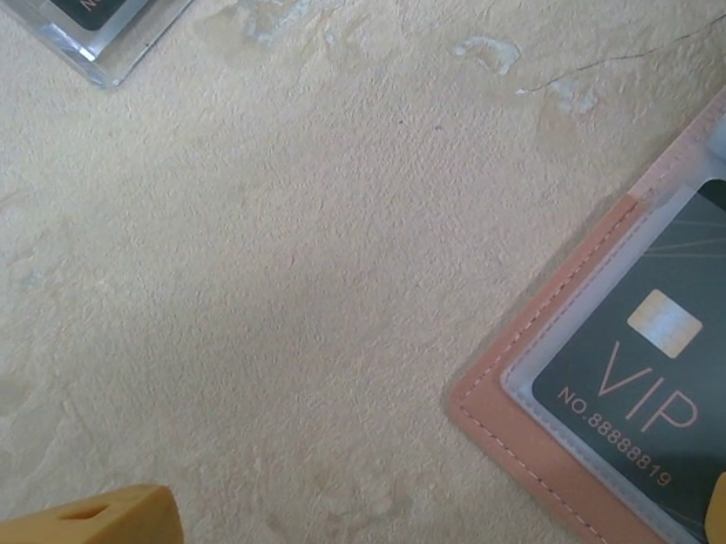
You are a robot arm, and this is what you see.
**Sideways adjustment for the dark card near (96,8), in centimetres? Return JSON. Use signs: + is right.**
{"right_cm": -8.6}

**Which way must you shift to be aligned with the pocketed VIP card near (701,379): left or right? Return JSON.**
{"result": "right"}

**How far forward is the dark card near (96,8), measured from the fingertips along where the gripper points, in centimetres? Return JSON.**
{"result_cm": 8.2}

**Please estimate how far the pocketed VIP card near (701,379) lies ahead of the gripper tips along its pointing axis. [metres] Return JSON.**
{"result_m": 0.013}

